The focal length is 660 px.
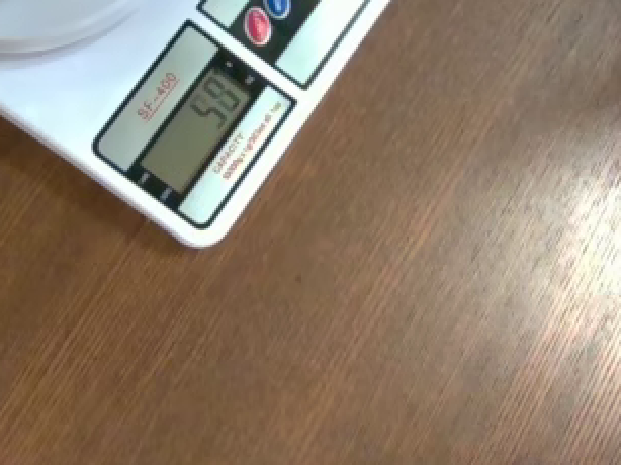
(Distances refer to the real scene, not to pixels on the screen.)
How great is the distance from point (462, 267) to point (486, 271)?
11mm

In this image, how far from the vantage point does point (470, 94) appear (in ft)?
1.026

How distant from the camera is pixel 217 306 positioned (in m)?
0.267

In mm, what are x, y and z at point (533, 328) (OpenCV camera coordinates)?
(93, 41, 295)

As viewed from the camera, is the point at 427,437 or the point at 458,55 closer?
the point at 427,437

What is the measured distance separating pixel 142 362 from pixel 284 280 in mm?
68

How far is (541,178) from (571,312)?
0.060m

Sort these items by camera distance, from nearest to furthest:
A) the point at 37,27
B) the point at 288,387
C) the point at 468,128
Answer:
the point at 37,27 < the point at 288,387 < the point at 468,128

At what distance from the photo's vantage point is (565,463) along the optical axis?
28.6 cm

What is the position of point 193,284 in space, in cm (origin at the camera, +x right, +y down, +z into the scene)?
(-4.9, 2.1, 26.7)

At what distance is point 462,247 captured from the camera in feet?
0.971

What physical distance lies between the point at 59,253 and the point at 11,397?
0.199ft

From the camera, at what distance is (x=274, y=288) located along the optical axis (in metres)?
0.274

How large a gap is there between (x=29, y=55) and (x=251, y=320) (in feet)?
0.449

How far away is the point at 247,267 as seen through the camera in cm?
27.3

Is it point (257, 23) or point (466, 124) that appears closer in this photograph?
point (257, 23)

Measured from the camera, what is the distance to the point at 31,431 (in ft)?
0.787

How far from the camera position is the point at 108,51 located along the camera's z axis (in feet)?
0.839

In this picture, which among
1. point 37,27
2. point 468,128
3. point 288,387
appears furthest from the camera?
point 468,128

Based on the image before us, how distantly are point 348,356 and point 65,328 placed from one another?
0.116 metres

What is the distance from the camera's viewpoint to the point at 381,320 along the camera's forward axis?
0.281 metres

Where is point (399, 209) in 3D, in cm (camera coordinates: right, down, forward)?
(3.7, -1.0, 29.3)

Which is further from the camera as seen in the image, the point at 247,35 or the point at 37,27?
the point at 247,35
